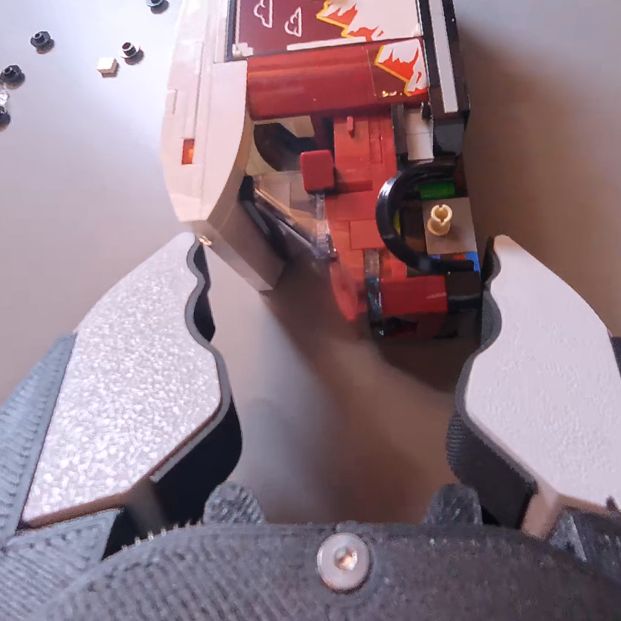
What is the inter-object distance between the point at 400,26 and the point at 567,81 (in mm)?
104

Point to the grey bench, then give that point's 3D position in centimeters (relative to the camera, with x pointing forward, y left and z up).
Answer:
(25, 250), at (20.0, 12.3, 2.8)

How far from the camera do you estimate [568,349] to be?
8.2cm

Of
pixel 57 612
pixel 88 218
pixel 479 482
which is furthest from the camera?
pixel 88 218

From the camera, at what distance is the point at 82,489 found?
0.07 m

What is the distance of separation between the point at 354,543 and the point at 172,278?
0.07m

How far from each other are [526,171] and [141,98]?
184mm

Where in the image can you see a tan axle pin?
(442, 219)

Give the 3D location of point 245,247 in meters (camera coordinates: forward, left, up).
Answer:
(0.134, 0.019, 0.020)

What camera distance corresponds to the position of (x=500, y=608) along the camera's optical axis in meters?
0.05

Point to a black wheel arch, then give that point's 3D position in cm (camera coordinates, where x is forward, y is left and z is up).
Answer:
[389, 217], at (10.3, -2.0, 2.3)

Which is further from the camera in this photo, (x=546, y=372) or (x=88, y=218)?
(x=88, y=218)

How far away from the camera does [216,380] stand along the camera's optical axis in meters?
0.08

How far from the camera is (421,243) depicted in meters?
0.11

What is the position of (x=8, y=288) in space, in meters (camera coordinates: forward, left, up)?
(0.196, 0.126, 0.011)

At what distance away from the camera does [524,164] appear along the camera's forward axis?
161mm

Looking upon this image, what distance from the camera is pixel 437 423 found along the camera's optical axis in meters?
0.14

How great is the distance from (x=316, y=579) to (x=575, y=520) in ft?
0.12

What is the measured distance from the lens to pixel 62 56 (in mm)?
233
